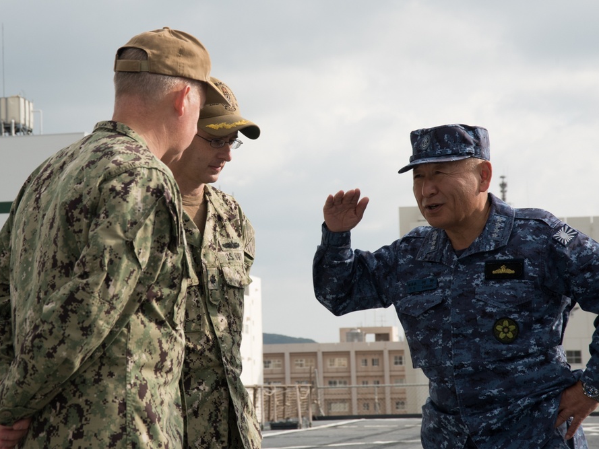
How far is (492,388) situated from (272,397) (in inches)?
732

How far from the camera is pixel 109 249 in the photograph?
2.25 metres

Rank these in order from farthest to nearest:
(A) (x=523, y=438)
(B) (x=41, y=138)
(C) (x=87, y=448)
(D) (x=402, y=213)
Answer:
1. (D) (x=402, y=213)
2. (B) (x=41, y=138)
3. (A) (x=523, y=438)
4. (C) (x=87, y=448)

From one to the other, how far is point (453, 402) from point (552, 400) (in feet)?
1.29

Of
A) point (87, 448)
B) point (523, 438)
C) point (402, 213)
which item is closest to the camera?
point (87, 448)

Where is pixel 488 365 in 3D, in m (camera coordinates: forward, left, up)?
(3.48, -0.77, -0.58)

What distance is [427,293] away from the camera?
3707mm

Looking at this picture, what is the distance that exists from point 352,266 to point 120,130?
162 centimetres

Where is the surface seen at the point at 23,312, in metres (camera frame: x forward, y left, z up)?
(2.43, 0.78, -0.25)

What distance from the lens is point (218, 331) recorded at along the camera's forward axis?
341 cm

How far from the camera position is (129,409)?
7.54 feet

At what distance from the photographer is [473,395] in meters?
3.47

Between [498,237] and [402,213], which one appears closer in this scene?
[498,237]

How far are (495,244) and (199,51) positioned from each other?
1.58 metres

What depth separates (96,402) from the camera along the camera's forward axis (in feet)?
7.51

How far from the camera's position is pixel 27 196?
8.54 feet

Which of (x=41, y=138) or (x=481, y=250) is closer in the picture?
(x=481, y=250)

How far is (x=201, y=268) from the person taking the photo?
11.5ft

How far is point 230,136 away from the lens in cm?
373

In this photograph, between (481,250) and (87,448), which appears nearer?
(87,448)

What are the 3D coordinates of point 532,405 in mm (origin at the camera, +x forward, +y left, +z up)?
(3422, -936, -728)

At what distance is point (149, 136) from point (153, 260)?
0.43m

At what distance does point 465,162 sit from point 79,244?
1.92 meters
